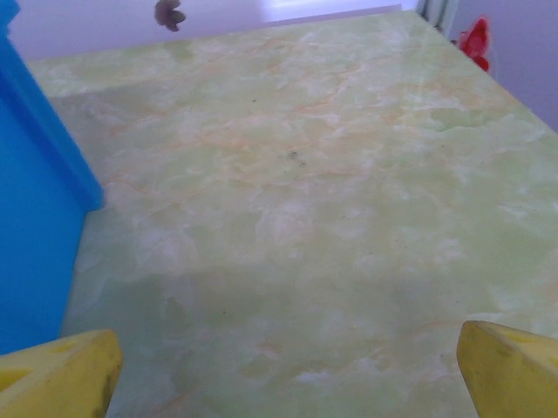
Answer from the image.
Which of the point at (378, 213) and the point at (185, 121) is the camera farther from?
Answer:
the point at (185, 121)
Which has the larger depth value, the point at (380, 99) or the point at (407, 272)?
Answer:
the point at (380, 99)
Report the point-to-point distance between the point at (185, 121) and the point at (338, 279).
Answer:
18.0 cm
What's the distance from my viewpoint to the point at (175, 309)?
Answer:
16.9 cm
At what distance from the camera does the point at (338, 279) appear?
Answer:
17.5 cm
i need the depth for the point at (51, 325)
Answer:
15.6 cm
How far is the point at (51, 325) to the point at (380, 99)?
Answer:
26.5 cm
